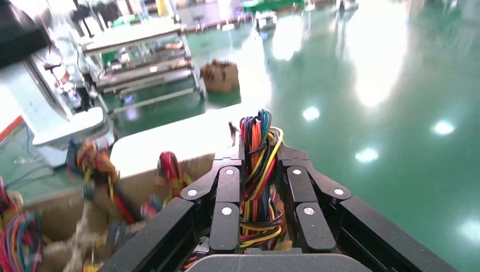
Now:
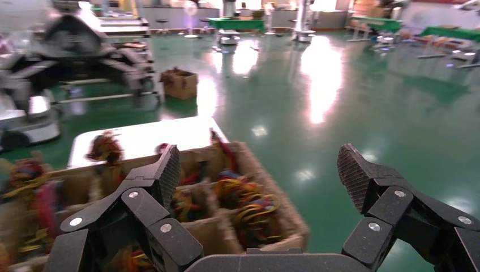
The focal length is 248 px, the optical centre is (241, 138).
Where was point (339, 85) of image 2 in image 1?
[400, 49]
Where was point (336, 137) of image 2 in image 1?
[403, 110]
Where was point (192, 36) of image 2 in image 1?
[229, 26]
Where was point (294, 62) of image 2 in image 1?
[340, 34]
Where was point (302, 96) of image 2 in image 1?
[355, 69]
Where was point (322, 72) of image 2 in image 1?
[377, 37]
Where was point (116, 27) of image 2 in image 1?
[152, 31]
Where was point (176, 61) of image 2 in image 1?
[217, 55]
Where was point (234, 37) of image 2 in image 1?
[271, 19]
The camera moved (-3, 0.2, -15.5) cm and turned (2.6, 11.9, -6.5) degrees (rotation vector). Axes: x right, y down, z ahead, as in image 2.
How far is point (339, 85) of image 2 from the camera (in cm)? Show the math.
In image 1: (400, 49)
Lens distortion: small
Corrected for the turn = (400, 49) rotated by (-2.6, -11.9, 6.5) degrees = (341, 83)
Disparity in x = 341 - 339 = 2 px, too small to triangulate
Depth by eye ~ 371.7 cm
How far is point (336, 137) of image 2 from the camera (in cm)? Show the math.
In image 1: (403, 110)
Lens distortion: small
Corrected for the turn = (403, 110) rotated by (-2.6, -11.9, 6.5) degrees = (338, 137)
Disparity in x = 338 - 336 = 2 px, too small to triangulate
Depth by eye ~ 250.7 cm
